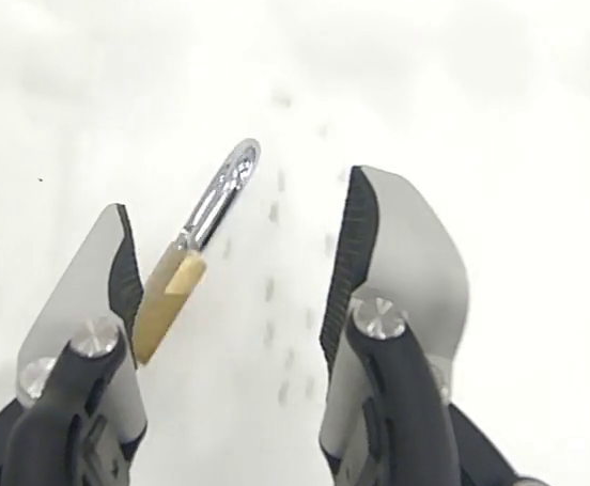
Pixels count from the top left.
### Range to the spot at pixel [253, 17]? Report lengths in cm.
Somewhere near 21.2 centimetres.

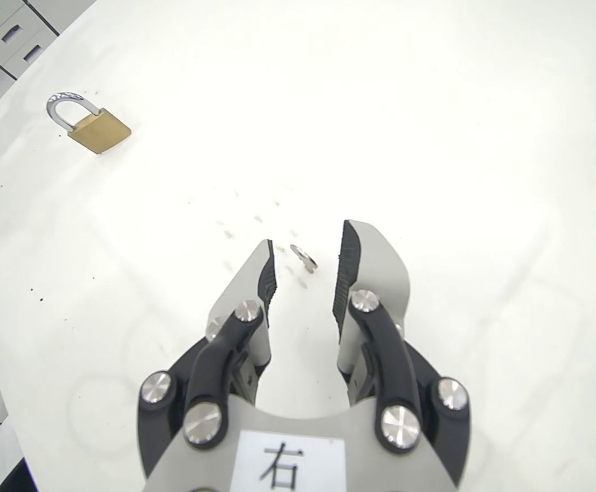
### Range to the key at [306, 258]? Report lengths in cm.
Somewhere near 16.7 centimetres.

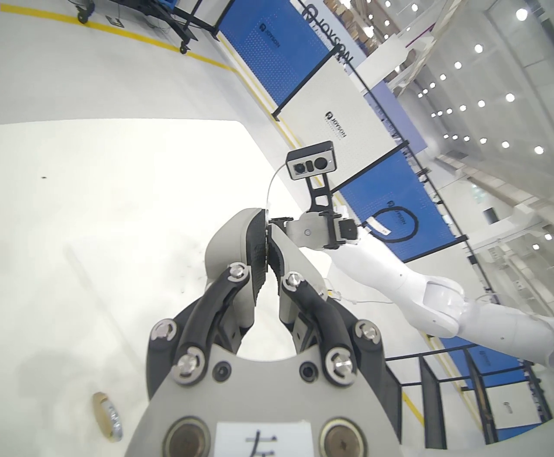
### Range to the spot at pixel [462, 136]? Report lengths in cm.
Somewhere near 533.8 centimetres.

